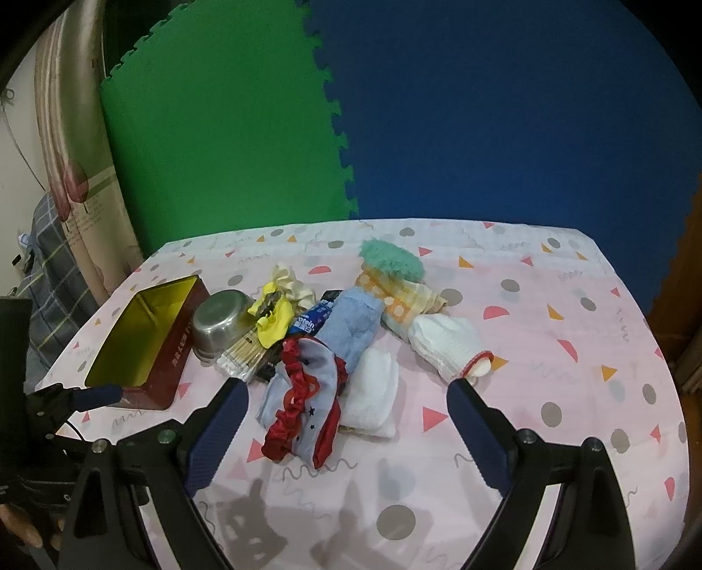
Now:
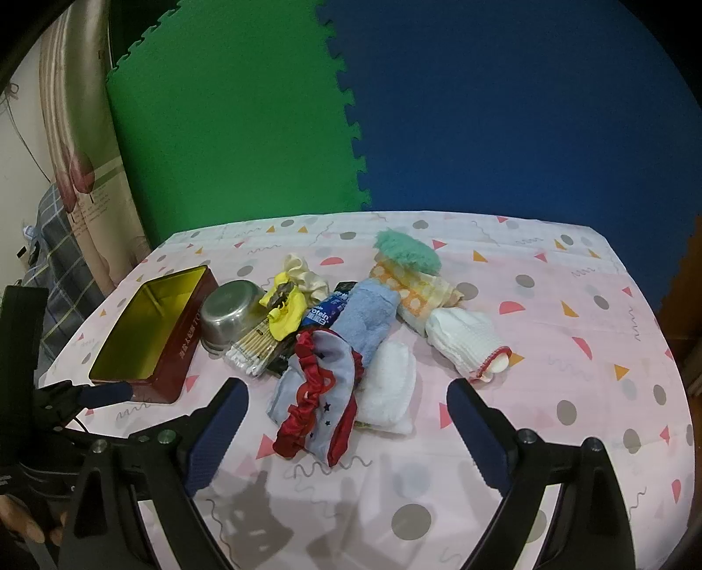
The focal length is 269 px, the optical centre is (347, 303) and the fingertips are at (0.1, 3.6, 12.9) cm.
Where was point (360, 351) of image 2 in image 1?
[344, 358]
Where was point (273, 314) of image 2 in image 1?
[262, 322]
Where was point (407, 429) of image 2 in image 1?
[391, 433]
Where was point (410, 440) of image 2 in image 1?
[394, 444]
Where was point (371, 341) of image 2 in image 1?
[356, 348]
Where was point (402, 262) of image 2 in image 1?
[386, 271]
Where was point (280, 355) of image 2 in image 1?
[269, 362]
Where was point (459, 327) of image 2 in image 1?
[442, 333]
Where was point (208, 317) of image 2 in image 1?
[199, 326]
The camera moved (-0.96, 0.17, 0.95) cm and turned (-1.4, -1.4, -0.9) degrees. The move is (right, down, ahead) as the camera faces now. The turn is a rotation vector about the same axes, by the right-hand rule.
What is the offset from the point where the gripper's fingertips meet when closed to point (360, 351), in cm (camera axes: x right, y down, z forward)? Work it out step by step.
Match in image 1: (344, 358)
Lens distortion: small
Corrected for the turn = (344, 358) rotated by (1.4, 1.4, 0.9) degrees = (350, 351)
Shift in x = 350 - 360 = -10 px
Pixels from centre = 350 - 347 = 3 px
Depth = (focal length * move right - pixels from centre * move ahead) / shift = (269 * (-0.96) - 3 * 0.95) / (-10) = (-258.24 - 2.85) / (-10) = -261.09 / (-10) = 26.1 cm
Right of the camera = (x - centre x) * depth / focal length = (360 - 347) * 26.1 / 269 = 1.3 cm
Down from the camera = (y - centre y) * depth / focal length = (351 - 303) * 26.1 / 269 = 4.7 cm
From the fingertips = (right, down, depth) - fingertips = (1.3, 4.7, 26.1) - (0.1, 3.6, 12.9) = (1.2, 1.1, 13.2) cm
Would the fingertips close on that exact spot? no
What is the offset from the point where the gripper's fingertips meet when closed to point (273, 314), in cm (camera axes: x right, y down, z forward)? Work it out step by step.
Match in image 1: (262, 322)
Lens distortion: small
Corrected for the turn = (262, 322) rotated by (1.4, 1.4, 0.9) degrees = (269, 314)
Shift in x = 269 - 273 = -4 px, too small to triangulate
Depth: about 30.0 cm
Right of the camera: about -8.4 cm
Down from the camera: about 1.3 cm
From the fingertips = (right, down, depth) - fingertips = (-8.4, 1.3, 30.0) - (0.1, 3.6, 12.9) = (-8.5, -2.3, 17.1) cm
Would the fingertips close on that exact spot? no
